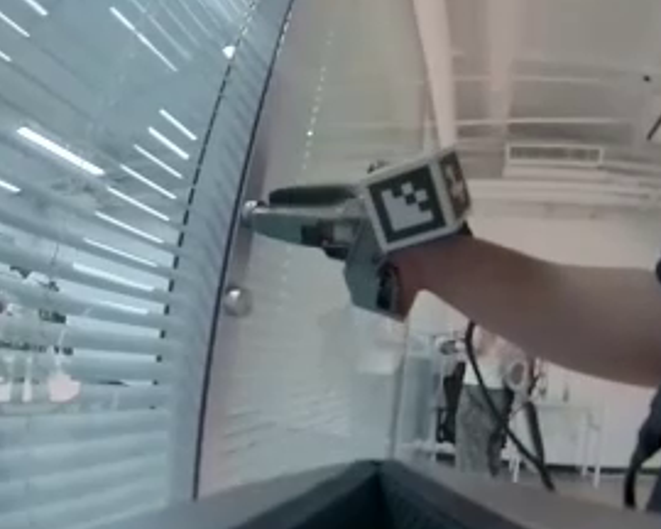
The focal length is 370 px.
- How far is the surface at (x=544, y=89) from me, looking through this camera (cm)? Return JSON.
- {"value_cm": 268.5}
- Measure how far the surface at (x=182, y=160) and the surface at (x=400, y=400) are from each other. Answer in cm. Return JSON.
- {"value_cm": 127.5}
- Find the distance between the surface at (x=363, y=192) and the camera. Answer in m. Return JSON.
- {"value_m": 0.289}
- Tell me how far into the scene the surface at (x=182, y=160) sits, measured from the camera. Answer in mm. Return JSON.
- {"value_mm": 339}
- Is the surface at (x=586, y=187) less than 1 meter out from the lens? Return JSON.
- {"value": false}
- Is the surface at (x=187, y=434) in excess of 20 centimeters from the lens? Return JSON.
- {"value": true}
